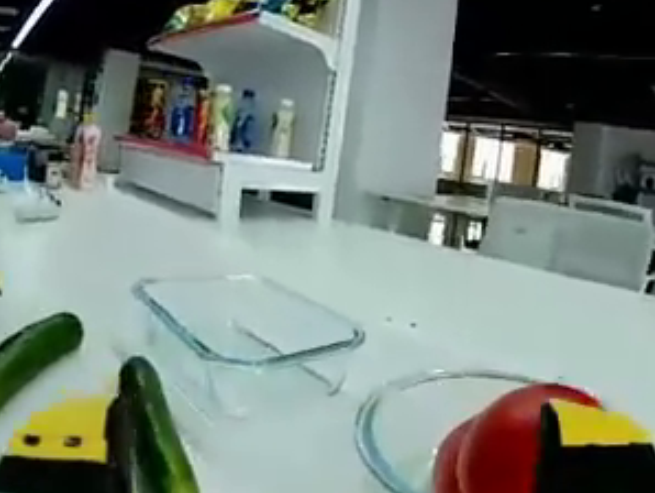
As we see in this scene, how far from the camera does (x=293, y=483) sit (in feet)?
0.859

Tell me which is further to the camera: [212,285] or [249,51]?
[249,51]

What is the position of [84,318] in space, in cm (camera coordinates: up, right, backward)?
(-8.2, -25.4, -43.7)

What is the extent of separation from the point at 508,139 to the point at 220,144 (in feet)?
17.379

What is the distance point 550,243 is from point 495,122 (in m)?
5.035

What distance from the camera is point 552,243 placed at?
1.083 meters

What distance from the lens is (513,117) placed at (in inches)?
216.01

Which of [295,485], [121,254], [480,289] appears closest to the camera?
[295,485]

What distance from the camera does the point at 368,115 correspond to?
2.986m

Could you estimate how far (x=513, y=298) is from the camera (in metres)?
0.750

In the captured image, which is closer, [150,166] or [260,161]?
[260,161]

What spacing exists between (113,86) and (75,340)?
6859mm

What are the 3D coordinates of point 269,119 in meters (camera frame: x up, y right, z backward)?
(0.396, -0.185, -1.414)

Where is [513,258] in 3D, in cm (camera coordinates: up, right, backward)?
(-4.1, 49.0, -116.1)

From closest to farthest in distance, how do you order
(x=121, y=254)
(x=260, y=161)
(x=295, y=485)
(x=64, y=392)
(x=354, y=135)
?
(x=295, y=485) < (x=64, y=392) < (x=121, y=254) < (x=260, y=161) < (x=354, y=135)

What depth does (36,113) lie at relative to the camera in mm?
5121

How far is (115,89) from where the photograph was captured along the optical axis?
6.100m

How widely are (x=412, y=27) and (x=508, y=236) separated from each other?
251.0 cm

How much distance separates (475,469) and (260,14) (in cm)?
113.6

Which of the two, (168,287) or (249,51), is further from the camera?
(249,51)

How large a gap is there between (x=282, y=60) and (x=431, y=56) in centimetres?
236.9

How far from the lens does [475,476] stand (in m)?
0.166

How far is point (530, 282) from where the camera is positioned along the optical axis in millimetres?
873
